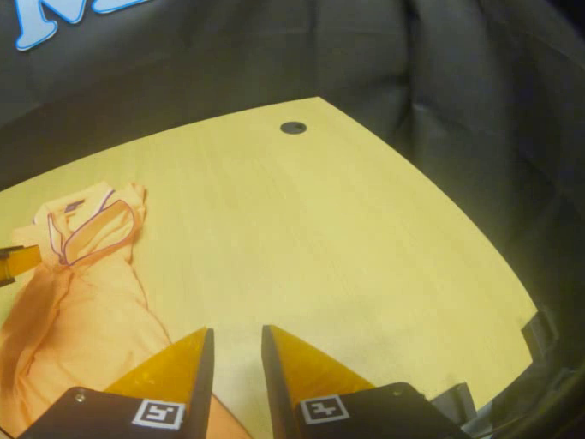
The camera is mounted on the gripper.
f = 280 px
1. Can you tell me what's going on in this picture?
A gripper hovers over a pale wooden table with an orange garment lying on its left side, while another gripper's tip reaches in from the left edge and dark fabric hangs behind.
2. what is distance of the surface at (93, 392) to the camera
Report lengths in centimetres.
about 5.5 cm
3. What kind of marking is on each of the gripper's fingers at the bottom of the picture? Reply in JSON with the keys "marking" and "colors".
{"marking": "square fiducial tag", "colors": ["black", "white"]}
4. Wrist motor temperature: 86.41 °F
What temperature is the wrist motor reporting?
86.41 °F
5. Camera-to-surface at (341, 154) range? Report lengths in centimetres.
about 45.9 cm
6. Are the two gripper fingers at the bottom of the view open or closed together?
Open, with a gap
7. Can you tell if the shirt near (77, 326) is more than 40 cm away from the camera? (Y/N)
N
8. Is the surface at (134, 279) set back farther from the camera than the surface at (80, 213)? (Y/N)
N
